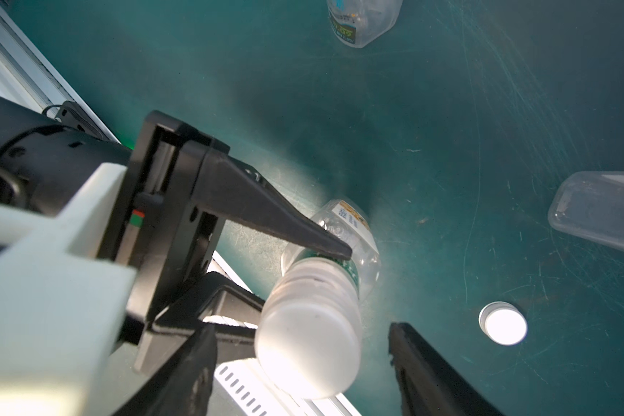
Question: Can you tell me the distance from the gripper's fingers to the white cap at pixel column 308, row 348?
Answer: 0.8 cm

